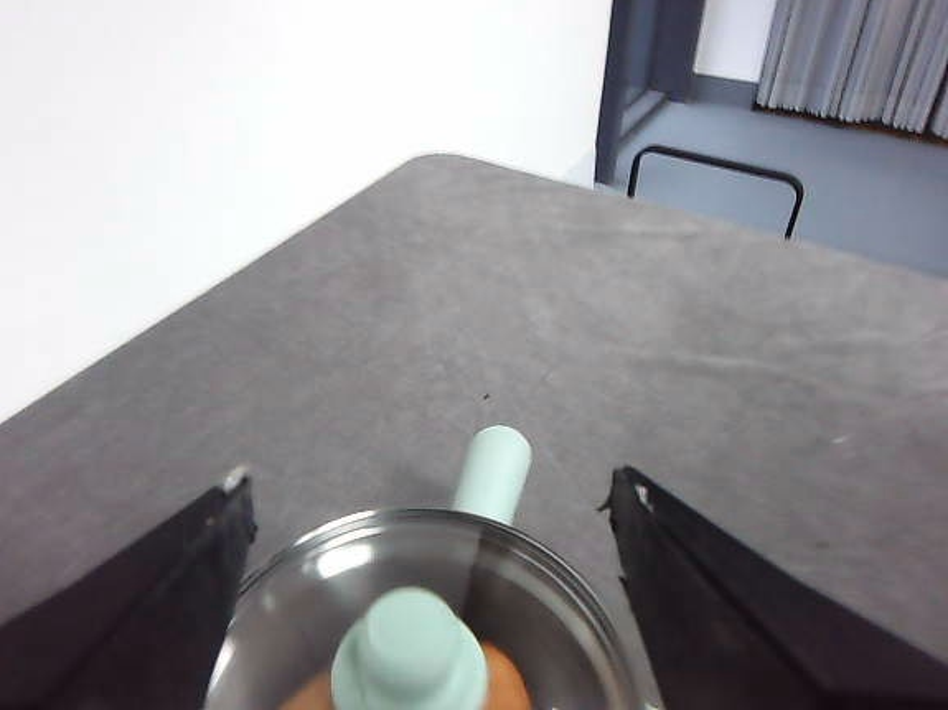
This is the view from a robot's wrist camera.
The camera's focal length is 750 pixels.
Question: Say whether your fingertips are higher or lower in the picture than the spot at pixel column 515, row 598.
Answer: Higher.

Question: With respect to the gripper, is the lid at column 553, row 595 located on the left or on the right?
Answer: Right.

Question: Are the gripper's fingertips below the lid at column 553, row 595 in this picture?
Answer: No.

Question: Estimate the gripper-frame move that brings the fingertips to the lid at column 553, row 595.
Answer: 4.4 cm to the right, 12.4 cm down and 12.0 cm forward.

